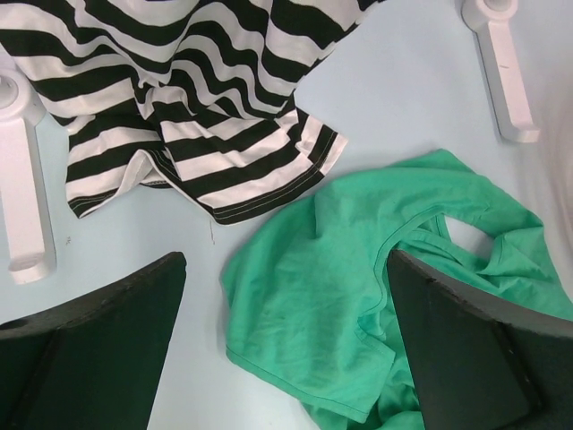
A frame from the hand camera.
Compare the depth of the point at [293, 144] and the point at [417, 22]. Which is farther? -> The point at [417, 22].
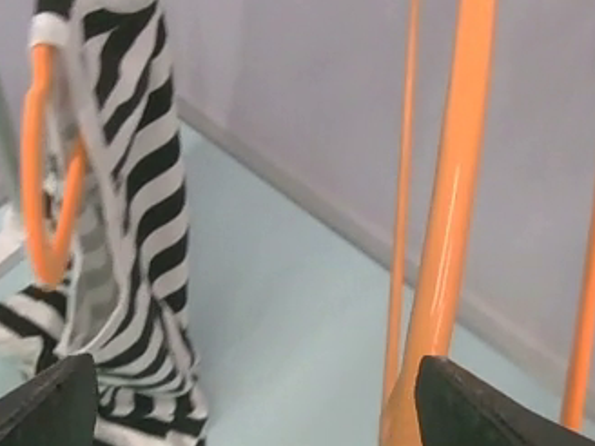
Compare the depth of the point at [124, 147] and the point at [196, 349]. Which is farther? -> The point at [196, 349].
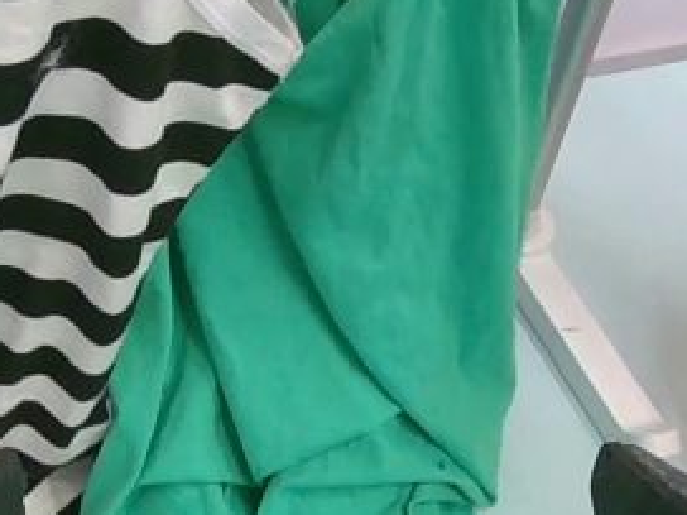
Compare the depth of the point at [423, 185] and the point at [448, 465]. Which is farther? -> The point at [448, 465].
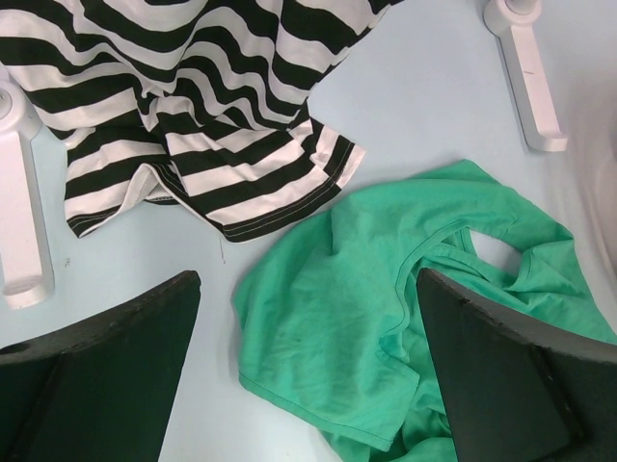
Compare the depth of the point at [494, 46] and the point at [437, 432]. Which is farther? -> The point at [494, 46].
